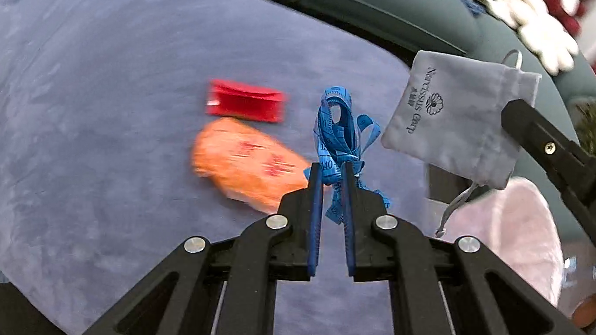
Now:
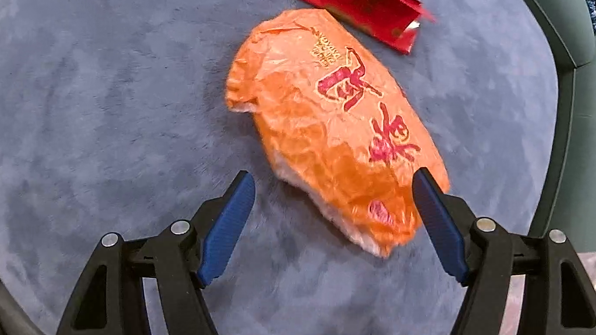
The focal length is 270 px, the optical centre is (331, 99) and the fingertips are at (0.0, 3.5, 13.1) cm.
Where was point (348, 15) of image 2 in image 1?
[241, 114]
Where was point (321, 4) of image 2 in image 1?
[224, 114]
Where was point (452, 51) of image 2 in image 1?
[310, 107]
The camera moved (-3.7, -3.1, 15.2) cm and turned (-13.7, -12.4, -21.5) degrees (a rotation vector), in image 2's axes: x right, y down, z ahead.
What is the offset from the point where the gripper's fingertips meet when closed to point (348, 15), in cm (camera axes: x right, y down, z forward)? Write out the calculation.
Same point in image 1: (241, 114)
Lens distortion: too large to triangulate
Depth by eye ≈ 16.8 cm
Right of the camera ≈ 1.1 cm
Down from the camera ≈ -5.5 cm
From the fingertips = (right, down, depth) − fingertips = (1.1, -5.5, 16.8) − (0.0, 3.5, 13.1) = (1.1, -9.0, 3.7) cm
Between the fingers? no
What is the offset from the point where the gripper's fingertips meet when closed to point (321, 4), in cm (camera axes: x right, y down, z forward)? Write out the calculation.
Same point in image 1: (224, 114)
Lens distortion: too large to triangulate
Depth by eye ≈ 16.4 cm
Right of the camera ≈ -0.6 cm
Down from the camera ≈ -6.1 cm
From the fingertips = (right, down, depth) − fingertips = (-0.6, -6.1, 16.4) − (0.0, 3.5, 13.1) = (-0.6, -9.6, 3.3) cm
Between the fingers? no
